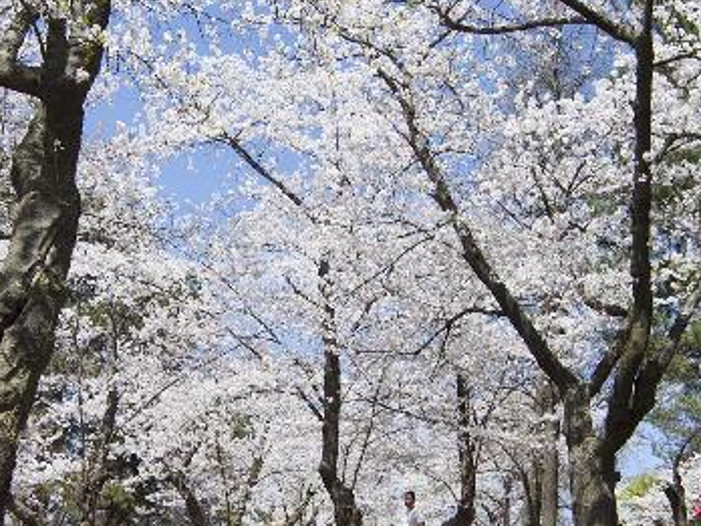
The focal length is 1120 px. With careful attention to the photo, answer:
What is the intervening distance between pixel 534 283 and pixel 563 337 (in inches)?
64.8

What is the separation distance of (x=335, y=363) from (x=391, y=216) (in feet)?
10.9

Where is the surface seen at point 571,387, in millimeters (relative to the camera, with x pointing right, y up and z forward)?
(2300, -1300, 11490)

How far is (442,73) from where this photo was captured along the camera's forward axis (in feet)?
43.5

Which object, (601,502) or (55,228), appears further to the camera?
(601,502)

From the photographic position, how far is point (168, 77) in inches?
311

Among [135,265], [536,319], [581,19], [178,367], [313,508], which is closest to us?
[581,19]

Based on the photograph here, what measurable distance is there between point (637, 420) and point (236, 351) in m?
12.9

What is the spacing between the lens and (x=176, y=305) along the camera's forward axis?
2152 cm

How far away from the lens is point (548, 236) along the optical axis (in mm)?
16030

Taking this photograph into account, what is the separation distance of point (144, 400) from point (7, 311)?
19423 millimetres

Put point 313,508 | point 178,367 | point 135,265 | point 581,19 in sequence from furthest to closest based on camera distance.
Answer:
1. point 313,508
2. point 178,367
3. point 135,265
4. point 581,19

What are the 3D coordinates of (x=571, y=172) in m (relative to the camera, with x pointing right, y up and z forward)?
(3.31, 1.35, 16.65)

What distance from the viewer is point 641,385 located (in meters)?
10.5

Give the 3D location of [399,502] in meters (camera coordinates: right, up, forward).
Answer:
(1.69, -8.09, 37.47)

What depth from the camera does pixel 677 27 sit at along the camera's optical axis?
45.0 ft

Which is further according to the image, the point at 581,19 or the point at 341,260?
the point at 341,260

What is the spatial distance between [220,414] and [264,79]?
960 centimetres

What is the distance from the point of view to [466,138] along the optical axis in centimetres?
1463

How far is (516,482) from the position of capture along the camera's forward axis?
36775 mm

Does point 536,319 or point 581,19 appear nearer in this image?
point 581,19

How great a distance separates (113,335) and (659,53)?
1384 cm

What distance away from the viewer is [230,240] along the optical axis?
2169 centimetres
